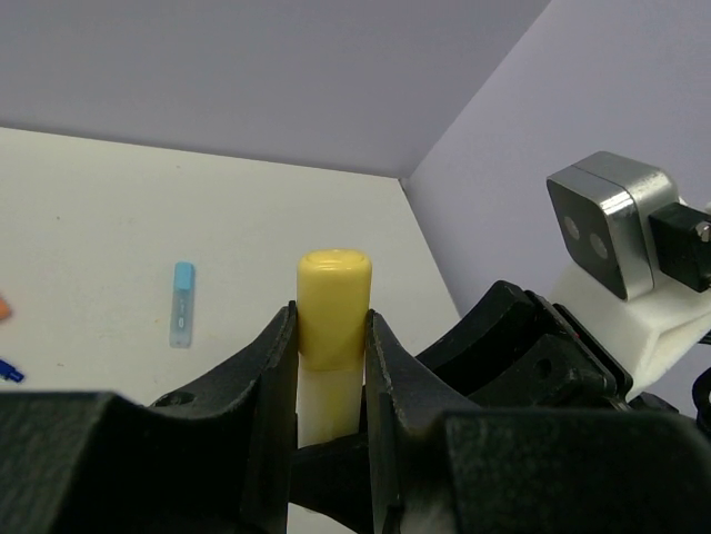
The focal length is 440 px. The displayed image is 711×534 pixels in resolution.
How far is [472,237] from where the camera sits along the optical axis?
81.1 cm

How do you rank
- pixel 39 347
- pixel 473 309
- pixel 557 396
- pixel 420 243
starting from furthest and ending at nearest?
pixel 420 243 → pixel 39 347 → pixel 473 309 → pixel 557 396

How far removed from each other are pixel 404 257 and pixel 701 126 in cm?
45.8

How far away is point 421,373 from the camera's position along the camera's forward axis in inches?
3.67

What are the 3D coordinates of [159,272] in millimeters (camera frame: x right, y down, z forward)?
(-254, 3, 565)

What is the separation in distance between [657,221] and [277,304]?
1.759 feet

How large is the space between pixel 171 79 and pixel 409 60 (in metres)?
0.357

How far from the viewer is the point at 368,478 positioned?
0.161 meters

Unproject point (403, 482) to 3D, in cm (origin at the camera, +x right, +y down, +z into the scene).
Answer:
(0.7, 2.9, 5.8)

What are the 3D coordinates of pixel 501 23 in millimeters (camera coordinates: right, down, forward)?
(232, -386, 677)

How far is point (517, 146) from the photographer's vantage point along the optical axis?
0.729m

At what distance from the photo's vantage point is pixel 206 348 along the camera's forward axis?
0.540m

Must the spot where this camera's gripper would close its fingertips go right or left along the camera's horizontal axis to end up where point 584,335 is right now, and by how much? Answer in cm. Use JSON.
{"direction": "right", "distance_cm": 9.0}

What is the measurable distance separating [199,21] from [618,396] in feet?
1.958

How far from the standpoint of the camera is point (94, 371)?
18.47 inches

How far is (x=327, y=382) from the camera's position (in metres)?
0.151

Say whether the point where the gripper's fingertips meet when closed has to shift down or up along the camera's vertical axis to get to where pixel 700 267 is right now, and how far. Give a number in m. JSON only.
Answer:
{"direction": "up", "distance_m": 0.018}

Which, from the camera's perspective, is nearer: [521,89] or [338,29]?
[338,29]

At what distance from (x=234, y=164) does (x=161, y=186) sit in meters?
0.136

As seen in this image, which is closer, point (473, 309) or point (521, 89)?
point (473, 309)

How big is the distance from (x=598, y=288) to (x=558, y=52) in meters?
0.651

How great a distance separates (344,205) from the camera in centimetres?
80.5

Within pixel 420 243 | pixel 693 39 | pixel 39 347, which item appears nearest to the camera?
pixel 39 347

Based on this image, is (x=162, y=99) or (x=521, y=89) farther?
(x=521, y=89)

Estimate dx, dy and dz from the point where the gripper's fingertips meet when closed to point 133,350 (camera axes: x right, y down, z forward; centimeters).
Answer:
(-24.8, 7.6, 35.0)

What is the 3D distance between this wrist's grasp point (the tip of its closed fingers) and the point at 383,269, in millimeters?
617

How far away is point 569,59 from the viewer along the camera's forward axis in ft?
2.135
